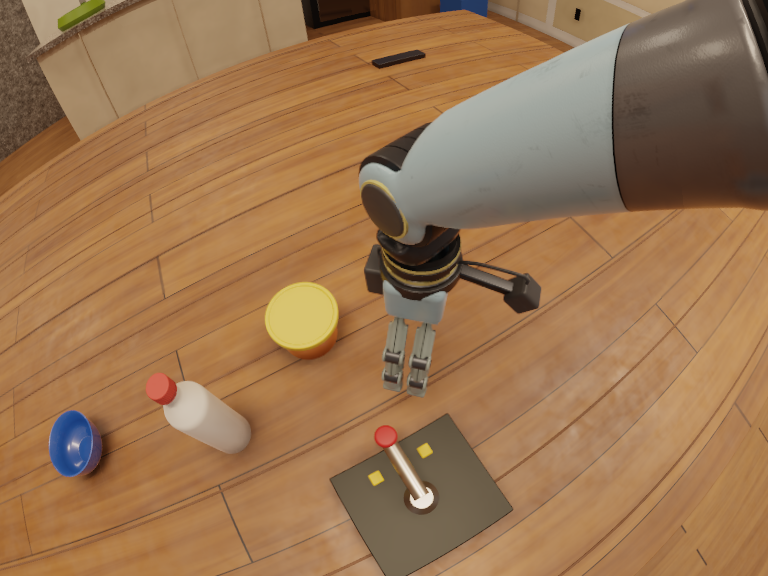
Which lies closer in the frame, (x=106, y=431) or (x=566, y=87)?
(x=566, y=87)

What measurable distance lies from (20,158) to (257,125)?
13.765ft

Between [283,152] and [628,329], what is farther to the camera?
[283,152]

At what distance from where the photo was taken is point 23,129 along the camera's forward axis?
283.9 cm

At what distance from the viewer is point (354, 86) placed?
1.034 meters

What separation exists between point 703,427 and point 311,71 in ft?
4.537

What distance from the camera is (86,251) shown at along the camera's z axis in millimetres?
735

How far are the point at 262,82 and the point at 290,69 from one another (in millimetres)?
114

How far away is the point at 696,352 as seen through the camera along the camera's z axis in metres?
0.512

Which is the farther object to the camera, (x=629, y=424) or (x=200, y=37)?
(x=200, y=37)

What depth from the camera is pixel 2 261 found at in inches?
29.95

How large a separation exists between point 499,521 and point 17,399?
91.8cm

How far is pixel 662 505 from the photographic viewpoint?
1.274 feet

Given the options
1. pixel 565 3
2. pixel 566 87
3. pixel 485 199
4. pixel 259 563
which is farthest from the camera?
pixel 565 3

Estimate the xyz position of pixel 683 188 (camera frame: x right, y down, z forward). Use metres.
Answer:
(0.091, -0.030, 0.090)

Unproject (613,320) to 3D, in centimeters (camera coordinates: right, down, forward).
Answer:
(38.1, 5.4, 56.2)

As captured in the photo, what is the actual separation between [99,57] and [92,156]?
92.26 inches

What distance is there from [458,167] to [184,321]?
59.7 cm

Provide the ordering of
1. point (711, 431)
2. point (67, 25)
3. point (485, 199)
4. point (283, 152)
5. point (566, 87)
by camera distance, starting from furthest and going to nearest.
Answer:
1. point (67, 25)
2. point (283, 152)
3. point (711, 431)
4. point (485, 199)
5. point (566, 87)

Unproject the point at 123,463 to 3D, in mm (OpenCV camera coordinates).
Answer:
(-410, 276, 468)

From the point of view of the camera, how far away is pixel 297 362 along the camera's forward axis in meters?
0.560

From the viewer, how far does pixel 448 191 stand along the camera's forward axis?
0.179 meters

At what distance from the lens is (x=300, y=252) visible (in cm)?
67.9
